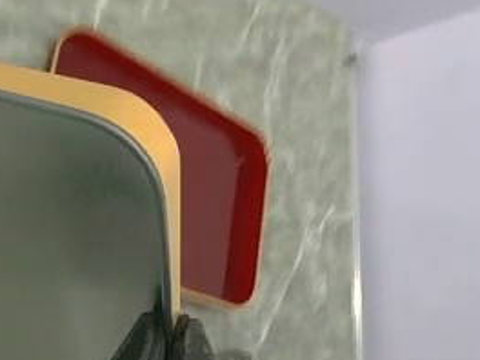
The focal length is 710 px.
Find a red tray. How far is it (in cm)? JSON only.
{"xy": [224, 150], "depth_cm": 63.6}
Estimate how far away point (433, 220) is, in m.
0.789
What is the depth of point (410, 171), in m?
0.813
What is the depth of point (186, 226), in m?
0.594
